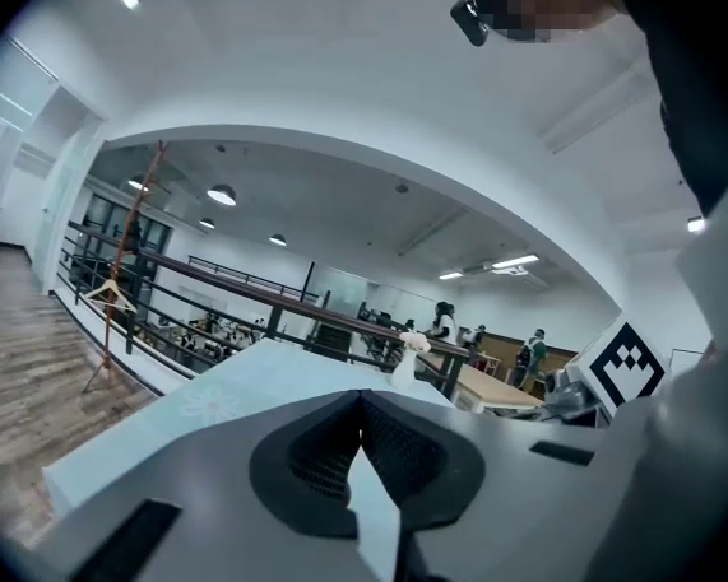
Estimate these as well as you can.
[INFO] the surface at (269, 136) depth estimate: 1.21m.
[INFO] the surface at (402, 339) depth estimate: 0.89m.
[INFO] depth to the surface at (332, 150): 1.28m.
